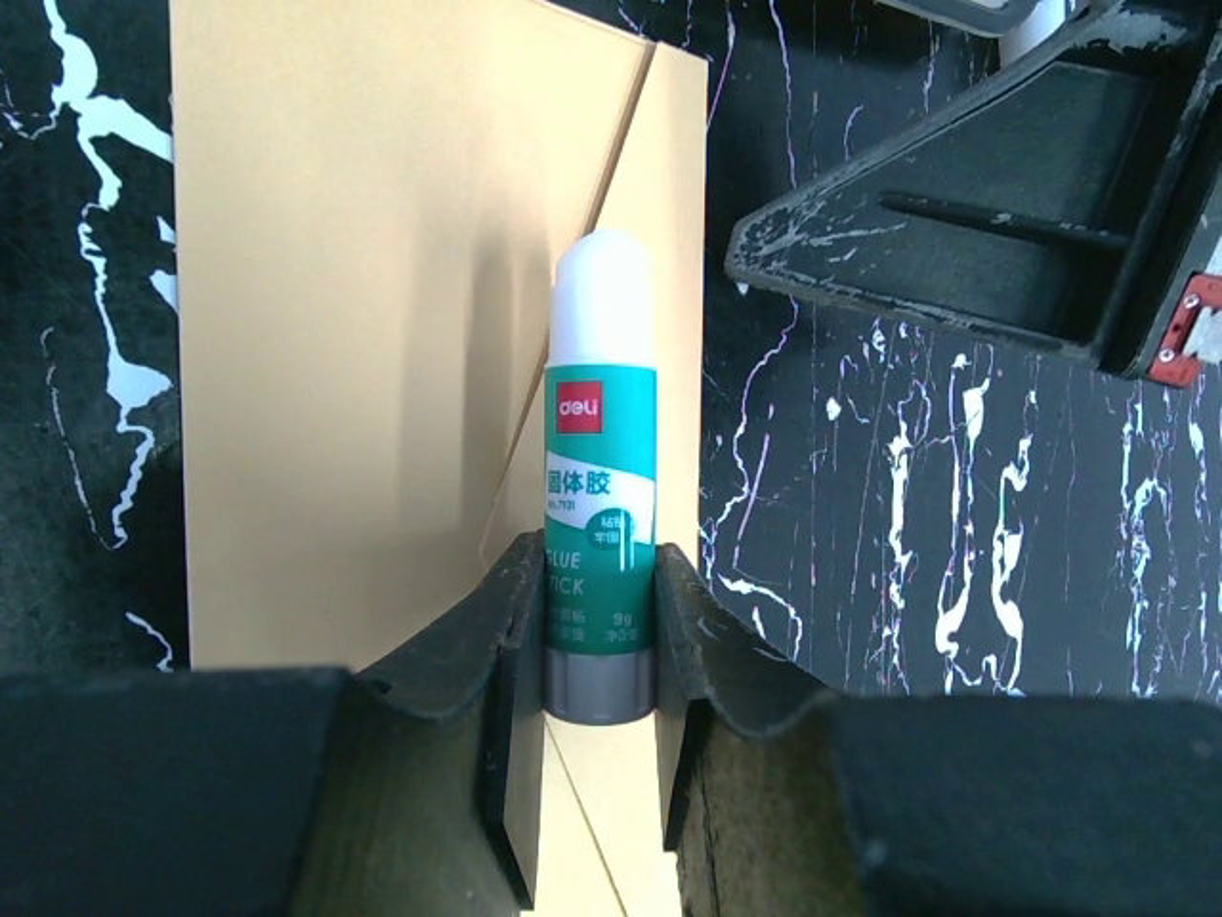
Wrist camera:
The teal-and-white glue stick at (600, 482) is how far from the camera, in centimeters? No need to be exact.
12
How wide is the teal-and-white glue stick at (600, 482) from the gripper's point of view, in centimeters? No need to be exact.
2
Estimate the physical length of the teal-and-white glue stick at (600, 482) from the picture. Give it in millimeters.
81
